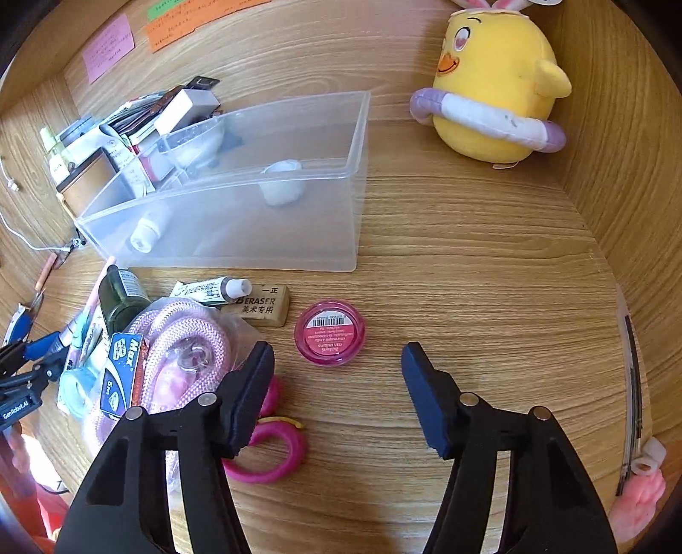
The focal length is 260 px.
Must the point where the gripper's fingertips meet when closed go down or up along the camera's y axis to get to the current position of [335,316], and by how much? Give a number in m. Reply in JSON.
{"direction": "up", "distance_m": 0.019}

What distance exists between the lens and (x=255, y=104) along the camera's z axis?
1.001 ft

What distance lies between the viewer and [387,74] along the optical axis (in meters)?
0.256

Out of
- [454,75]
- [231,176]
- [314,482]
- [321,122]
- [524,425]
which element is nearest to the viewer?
[524,425]

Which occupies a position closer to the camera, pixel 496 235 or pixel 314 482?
pixel 314 482

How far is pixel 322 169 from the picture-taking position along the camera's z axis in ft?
0.343

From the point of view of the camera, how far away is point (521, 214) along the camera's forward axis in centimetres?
17.3

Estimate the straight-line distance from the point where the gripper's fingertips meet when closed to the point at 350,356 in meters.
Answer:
0.011

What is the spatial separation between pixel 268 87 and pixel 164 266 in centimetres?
27.9

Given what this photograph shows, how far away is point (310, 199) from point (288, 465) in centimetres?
12.2

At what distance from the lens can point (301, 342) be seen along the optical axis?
0.125 meters

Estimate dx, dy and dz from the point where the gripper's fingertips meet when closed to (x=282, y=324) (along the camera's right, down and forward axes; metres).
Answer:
(-0.031, -0.013, 0.015)

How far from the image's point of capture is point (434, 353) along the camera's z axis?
12.3 cm

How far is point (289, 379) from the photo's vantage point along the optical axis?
12.7 cm

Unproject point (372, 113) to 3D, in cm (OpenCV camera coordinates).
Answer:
(5.0, -23.2, 30.6)

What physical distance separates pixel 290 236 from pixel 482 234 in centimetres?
13.2

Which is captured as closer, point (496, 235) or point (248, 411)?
point (248, 411)

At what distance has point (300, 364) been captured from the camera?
13.1 centimetres

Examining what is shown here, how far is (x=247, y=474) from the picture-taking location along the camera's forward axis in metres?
0.093

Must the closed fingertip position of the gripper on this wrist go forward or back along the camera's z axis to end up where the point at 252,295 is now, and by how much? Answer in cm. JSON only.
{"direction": "forward", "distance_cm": 2.0}

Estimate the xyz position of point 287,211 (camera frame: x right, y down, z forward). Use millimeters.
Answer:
(-24, -35, 126)

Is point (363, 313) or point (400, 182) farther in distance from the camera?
point (400, 182)

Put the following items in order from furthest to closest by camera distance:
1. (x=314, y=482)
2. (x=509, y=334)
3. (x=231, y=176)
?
1. (x=231, y=176)
2. (x=509, y=334)
3. (x=314, y=482)

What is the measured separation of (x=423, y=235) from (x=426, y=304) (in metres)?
0.055

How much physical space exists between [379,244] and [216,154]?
0.747 feet

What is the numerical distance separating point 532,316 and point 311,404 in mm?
134

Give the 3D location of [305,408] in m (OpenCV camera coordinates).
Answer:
(-0.015, 0.060, 0.116)
